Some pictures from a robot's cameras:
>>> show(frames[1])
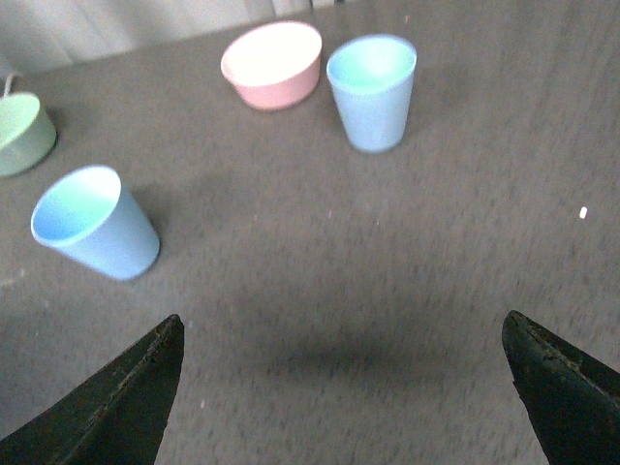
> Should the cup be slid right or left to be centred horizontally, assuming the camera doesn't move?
right
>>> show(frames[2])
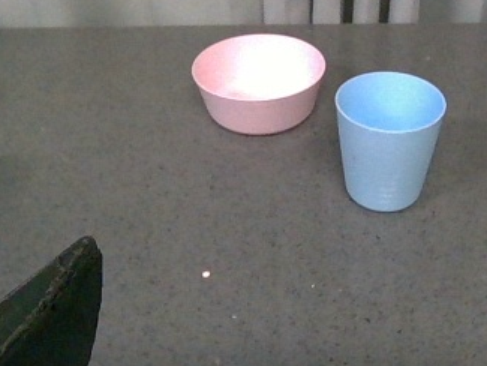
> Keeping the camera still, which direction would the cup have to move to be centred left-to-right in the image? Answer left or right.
left
